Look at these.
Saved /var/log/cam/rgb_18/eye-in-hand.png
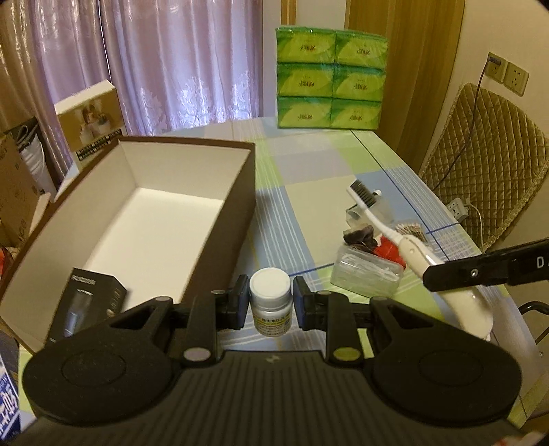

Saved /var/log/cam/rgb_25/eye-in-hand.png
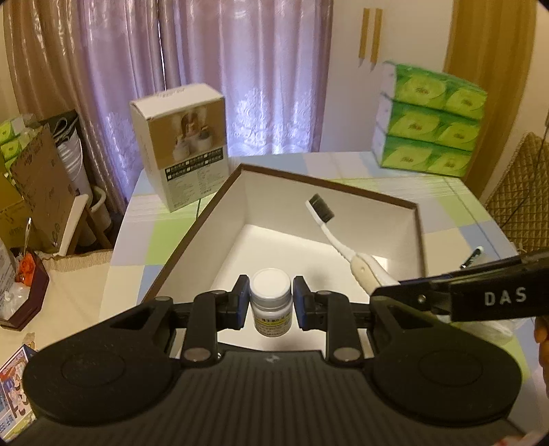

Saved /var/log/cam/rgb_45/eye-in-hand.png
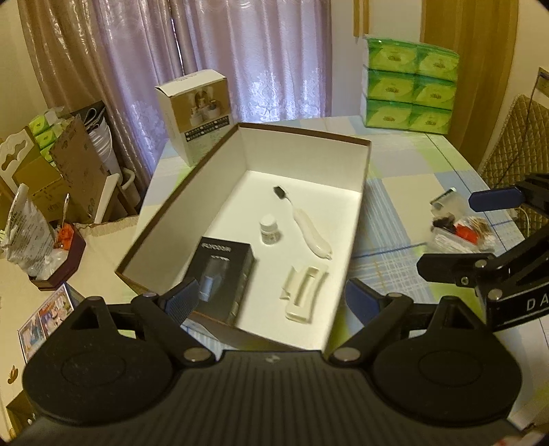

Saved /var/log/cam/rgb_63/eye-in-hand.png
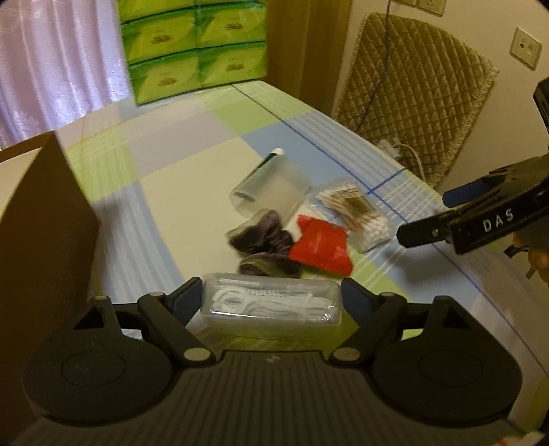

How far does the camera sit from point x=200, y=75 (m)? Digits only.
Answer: 0.412
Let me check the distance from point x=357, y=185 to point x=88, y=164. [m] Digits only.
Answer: 0.359
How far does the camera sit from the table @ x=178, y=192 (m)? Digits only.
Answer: 0.265
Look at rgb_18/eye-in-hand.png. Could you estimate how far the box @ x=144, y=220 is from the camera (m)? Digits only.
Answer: 0.394
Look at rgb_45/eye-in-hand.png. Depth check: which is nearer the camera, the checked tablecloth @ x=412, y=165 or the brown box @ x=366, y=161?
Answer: brown box
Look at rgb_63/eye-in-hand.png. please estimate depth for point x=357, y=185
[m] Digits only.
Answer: 0.265
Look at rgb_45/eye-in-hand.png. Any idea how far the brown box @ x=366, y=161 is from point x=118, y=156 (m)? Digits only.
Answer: 1.614
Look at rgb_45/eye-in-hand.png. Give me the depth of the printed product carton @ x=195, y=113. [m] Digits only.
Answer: 0.494
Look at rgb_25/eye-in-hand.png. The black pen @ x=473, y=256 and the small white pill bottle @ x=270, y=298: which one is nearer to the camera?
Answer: small white pill bottle
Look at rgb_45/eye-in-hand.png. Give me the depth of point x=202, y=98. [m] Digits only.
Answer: 0.482
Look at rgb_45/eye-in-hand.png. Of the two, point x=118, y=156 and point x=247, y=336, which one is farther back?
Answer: point x=118, y=156
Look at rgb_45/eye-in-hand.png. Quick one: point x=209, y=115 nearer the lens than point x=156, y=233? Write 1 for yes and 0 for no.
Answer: 0
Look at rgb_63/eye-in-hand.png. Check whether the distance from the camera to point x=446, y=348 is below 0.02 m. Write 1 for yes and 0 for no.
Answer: 0
